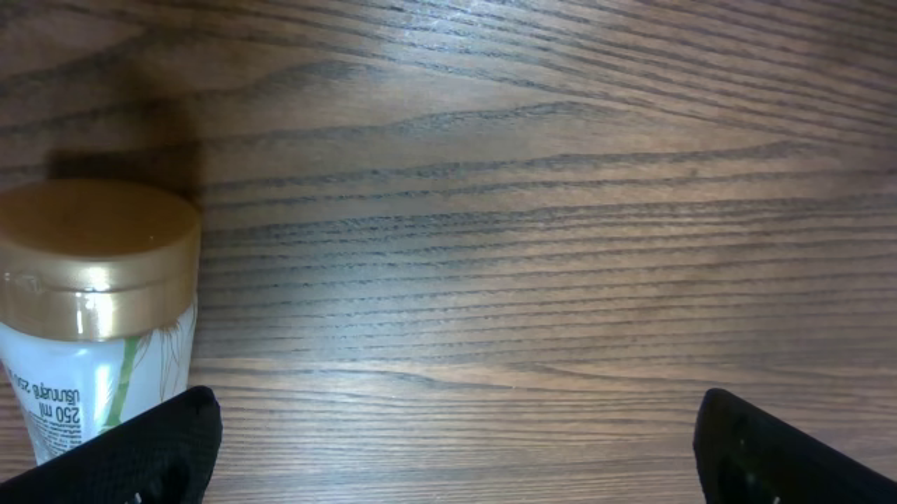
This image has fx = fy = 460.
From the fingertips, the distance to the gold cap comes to 99 mm.
